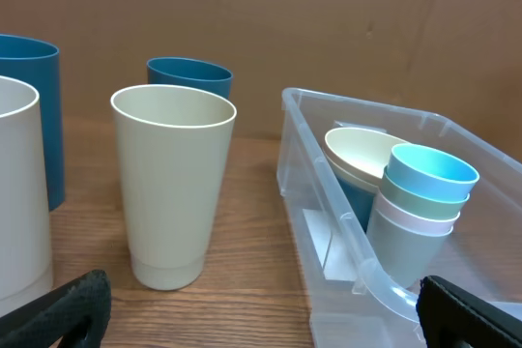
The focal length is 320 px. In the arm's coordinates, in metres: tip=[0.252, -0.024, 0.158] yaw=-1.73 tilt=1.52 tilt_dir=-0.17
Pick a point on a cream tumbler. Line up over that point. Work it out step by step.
Cream tumbler: pixel (157, 143)
Where the gripper would land: below the picture
Offset right in the picture ≈ -0.069 m
Offset up in the picture ≈ 0.119 m
Picture right, in the arm's axes = (cos(yaw), sin(yaw)) = (cos(-1.73), sin(-1.73)) = (-0.159, -0.987)
Picture up, in the arm's axes = (-sin(yaw), cos(yaw)) = (0.987, -0.159)
Move = offset right × picture right + offset up × picture up = -0.069 × (-0.159, -0.987) + 0.119 × (0.987, -0.159) = (0.128, 0.049) m
Goal = tip + move = (0.252, -0.024) + (0.128, 0.049) = (0.380, 0.025) m
Length of the move = √(0.128² + 0.049²) = 0.137 m
Lined up before the move (within 0.02 m)? 0.137 ≥ 0.02, so no
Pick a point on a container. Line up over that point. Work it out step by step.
Container: pixel (505, 256)
Where the gripper would land: below the picture
Offset right in the picture ≈ 0.309 m
Offset up in the picture ≈ 0.207 m
Picture right, in the arm's axes = (cos(yaw), sin(yaw)) = (cos(-1.73), sin(-1.73)) = (-0.159, -0.987)
Picture up, in the arm's axes = (-sin(yaw), cos(yaw)) = (0.987, -0.159)
Move = offset right × picture right + offset up × picture up = 0.309 × (-0.159, -0.987) + 0.207 × (0.987, -0.159) = (0.155, -0.338) m
Goal = tip + move = (0.252, -0.024) + (0.155, -0.338) = (0.407, -0.362) m
Length of the move = √(0.155² + (-0.338)²) = 0.372 m
Lined up before the move (within 0.02 m)? 0.372 ≥ 0.02, so no
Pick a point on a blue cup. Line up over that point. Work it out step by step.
Blue cup: pixel (30, 63)
Where the gripper would land: below the picture
Offset right in the picture ≈ -0.203 m
Offset up in the picture ≈ 0.207 m
Picture right, in the arm's axes = (cos(yaw), sin(yaw)) = (cos(-1.73), sin(-1.73)) = (-0.159, -0.987)
Picture up, in the arm's axes = (-sin(yaw), cos(yaw)) = (0.987, -0.159)
Move = offset right × picture right + offset up × picture up = -0.203 × (-0.159, -0.987) + 0.207 × (0.987, -0.159) = (0.237, 0.167) m
Goal = tip + move = (0.252, -0.024) + (0.237, 0.167) = (0.489, 0.143) m
Length of the move = √(0.237² + 0.167²) = 0.290 m
Lined up before the move (within 0.02 m)? 0.290 ≥ 0.02, so no
